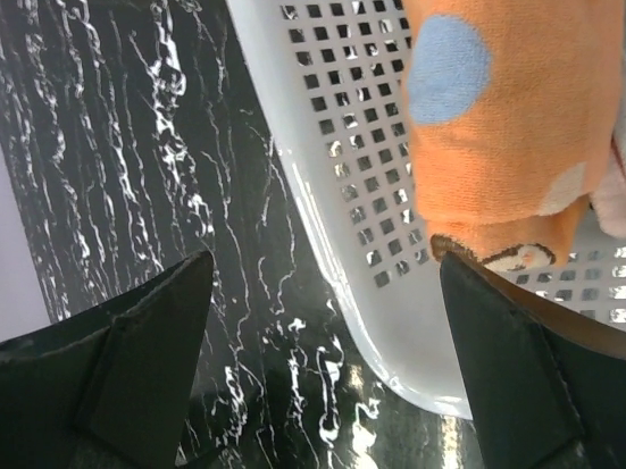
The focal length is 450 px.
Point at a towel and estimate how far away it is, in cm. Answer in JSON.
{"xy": [515, 6], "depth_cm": 15.1}
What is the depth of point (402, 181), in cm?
21.5
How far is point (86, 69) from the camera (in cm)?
49.0
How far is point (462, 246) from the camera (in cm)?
18.3
